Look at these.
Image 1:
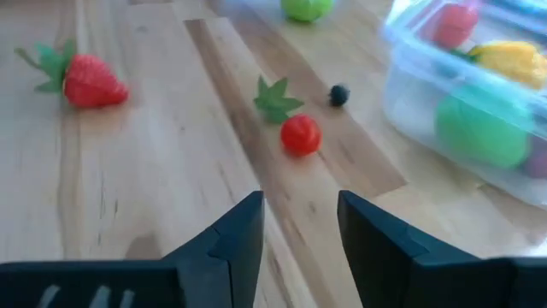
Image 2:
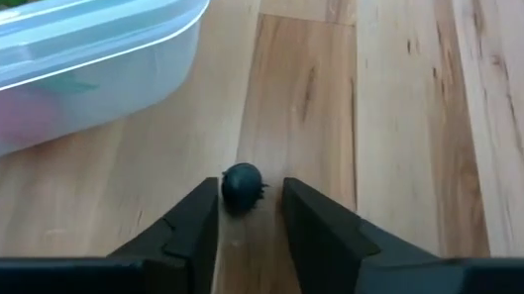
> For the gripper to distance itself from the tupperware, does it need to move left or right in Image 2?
Right.
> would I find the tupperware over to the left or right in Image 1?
Right.
